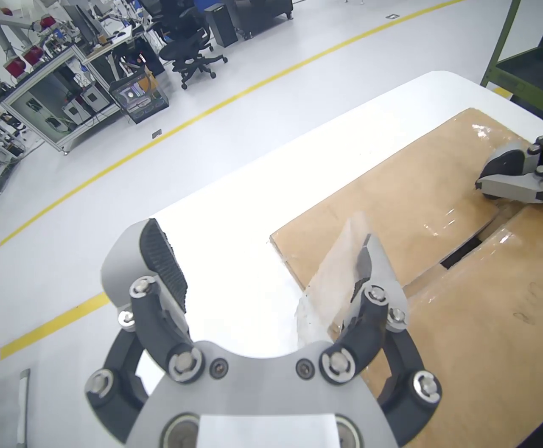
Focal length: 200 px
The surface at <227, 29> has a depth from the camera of 2.8 meters.
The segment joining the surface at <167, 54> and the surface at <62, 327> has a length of 2.9 meters.
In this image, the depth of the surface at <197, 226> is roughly 0.5 meters.
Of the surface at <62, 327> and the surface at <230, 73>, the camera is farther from the surface at <230, 73>.
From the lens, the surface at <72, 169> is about 2.3 meters away.
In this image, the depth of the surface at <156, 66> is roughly 3.1 meters.
